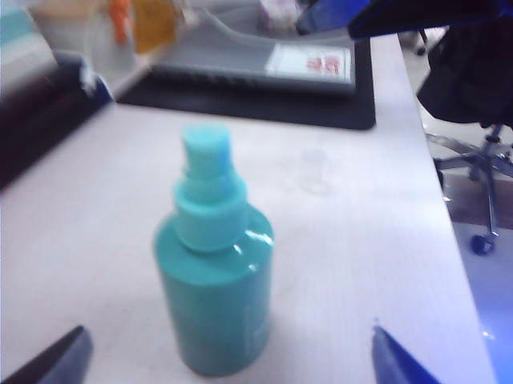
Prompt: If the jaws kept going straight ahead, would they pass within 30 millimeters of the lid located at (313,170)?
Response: Nope

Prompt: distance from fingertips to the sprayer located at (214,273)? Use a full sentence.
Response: The sprayer located at (214,273) sits 1.3 inches from the gripper's fingertips.

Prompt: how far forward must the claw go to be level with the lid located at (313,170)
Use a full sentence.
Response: The remaining forward travel before the fingers are even with the lid located at (313,170) is 7.8 inches.

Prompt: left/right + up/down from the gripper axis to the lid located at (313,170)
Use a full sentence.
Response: The sideways and vertical offset from the gripper's axis to the lid located at (313,170) is 1.8 inches to the right and 1.8 inches down.

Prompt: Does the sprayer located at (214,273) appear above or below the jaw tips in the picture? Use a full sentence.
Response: The sprayer located at (214,273) appears above the jaw tips in the picture.

